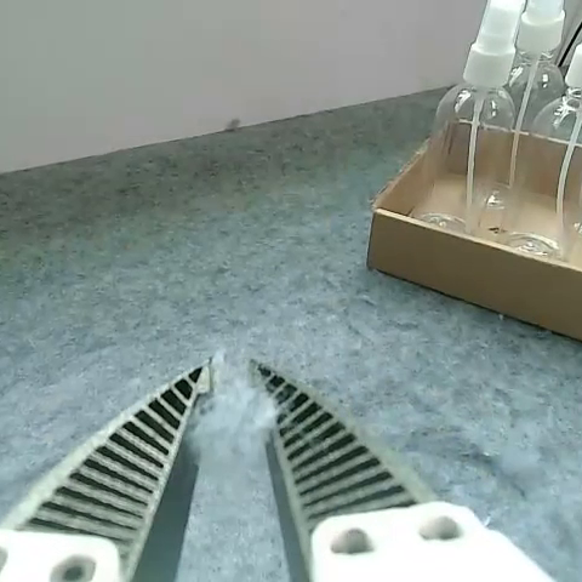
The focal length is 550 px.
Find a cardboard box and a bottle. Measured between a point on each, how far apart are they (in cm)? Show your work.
Cardboard box: at (576, 300), depth ≈ 27.1 cm
Bottle: at (468, 146), depth ≈ 31.7 cm
Gap across the image ≈ 9.4 cm
Depth gap = 31.7 − 27.1 = 4.6 cm
Distance = √(gap across the image² + depth gap²) = √(9.4² + 4.6²) = 10.5 cm
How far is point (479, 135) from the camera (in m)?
0.303
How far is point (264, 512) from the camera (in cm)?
21.5
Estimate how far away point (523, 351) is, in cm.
28.1
